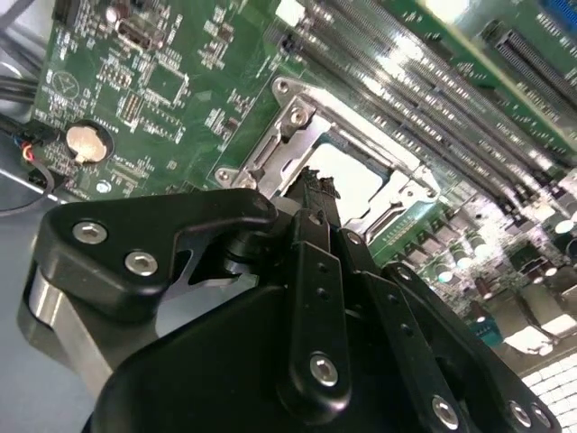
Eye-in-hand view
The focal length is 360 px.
The z-distance from the camera to pixel [471, 236] is 0.201 metres.
Going straight from pixel [321, 271] to pixel [273, 181] covers 0.095 metres.
The z-distance from the camera to pixel [258, 209] is 0.111 metres.
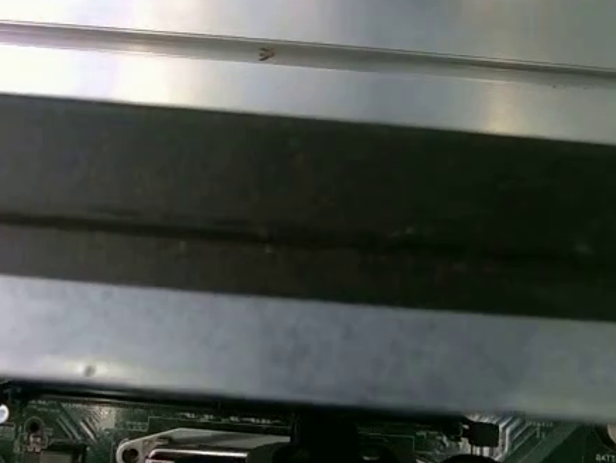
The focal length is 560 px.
The z-distance from the camera to pixel [250, 418] is 0.181 metres.
Going straight from pixel [250, 418] to pixel [370, 74] covers 0.135 metres.
The z-distance from the camera to pixel [523, 456] is 0.186 metres.
